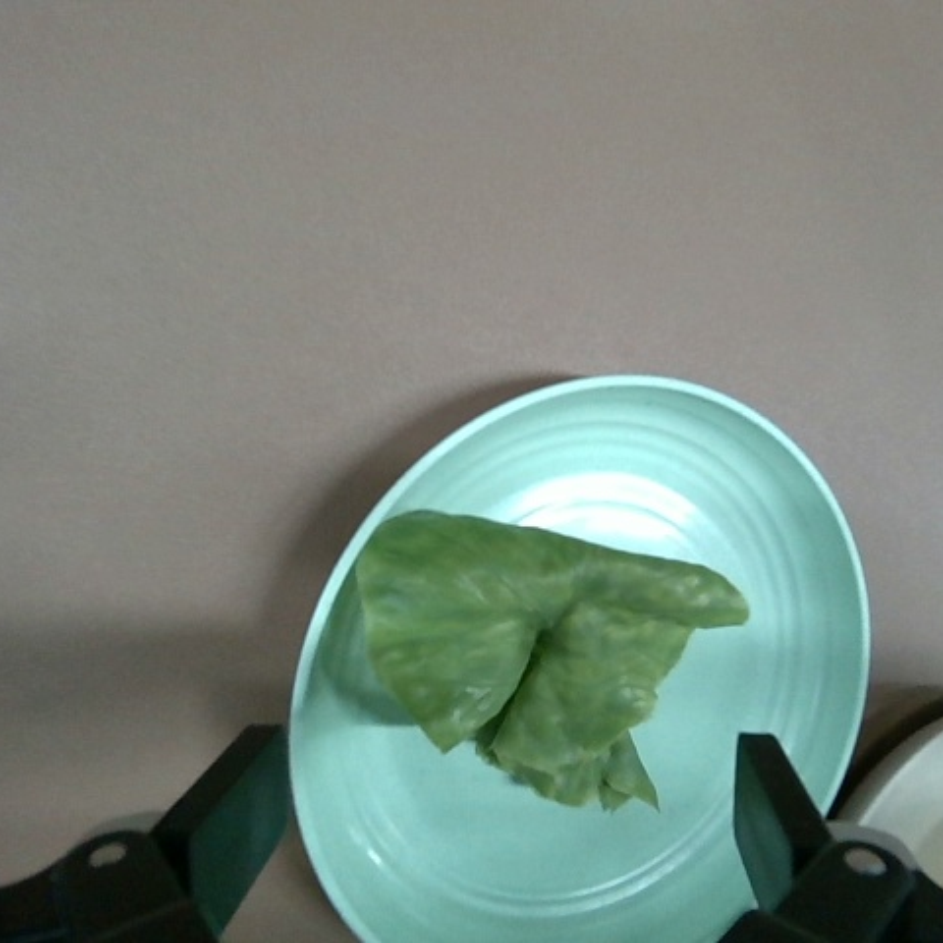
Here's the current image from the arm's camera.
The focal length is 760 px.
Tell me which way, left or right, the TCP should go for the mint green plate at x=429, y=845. left
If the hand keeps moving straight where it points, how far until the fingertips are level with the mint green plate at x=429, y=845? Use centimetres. 6.4 cm
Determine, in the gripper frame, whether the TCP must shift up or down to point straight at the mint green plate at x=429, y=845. down
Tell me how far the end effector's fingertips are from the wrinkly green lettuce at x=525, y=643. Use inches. 2.6 in
